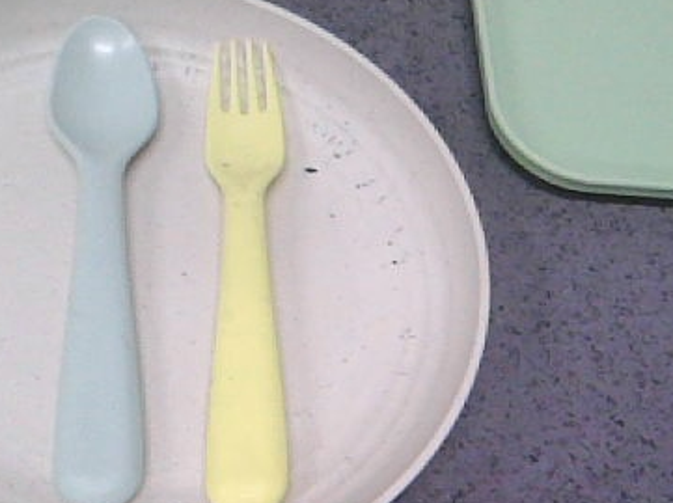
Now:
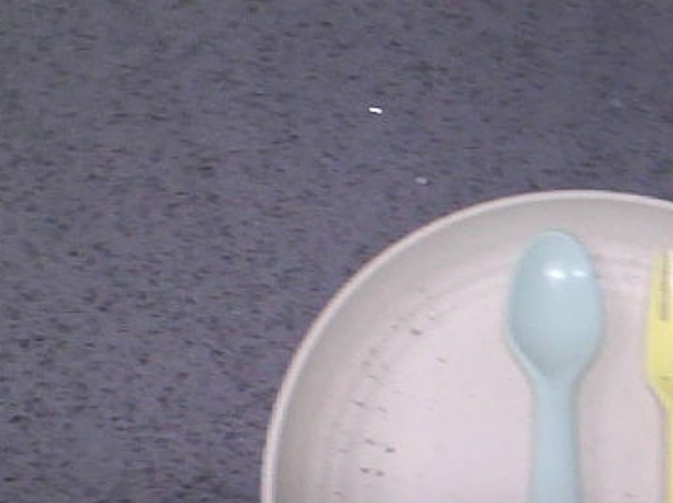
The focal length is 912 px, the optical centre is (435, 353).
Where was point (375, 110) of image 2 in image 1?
out of view
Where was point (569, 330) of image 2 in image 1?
[117, 114]
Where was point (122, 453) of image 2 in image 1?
out of view
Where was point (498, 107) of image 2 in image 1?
out of view
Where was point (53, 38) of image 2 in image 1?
out of view
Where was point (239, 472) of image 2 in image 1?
out of view
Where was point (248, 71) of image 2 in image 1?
out of view
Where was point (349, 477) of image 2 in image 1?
out of view
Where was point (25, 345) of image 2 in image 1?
out of view
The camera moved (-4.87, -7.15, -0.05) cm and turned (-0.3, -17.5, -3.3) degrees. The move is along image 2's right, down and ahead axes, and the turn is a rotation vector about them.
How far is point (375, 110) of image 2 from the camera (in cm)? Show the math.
In image 1: out of view, so can't triangulate
Depth by eye ≈ 36.1 cm
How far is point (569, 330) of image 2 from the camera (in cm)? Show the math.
In image 1: (117, 114)
Lens distortion: small
Corrected for the turn = (117, 114) rotated by (0.3, 17.5, 3.3) degrees = (421, 113)
Parallax in y = 113 - 330 = -217 px
Pixels from centre = 113 - 353 = -240 px
Depth = (focal length * move down - pixels from centre * move ahead) / parallax = (912 * (-7.15) - (-240) * (-0.05)) / (-217) = (-6520.8 - 12) / (-217) = -6532.8 / (-217) = 30.1 cm
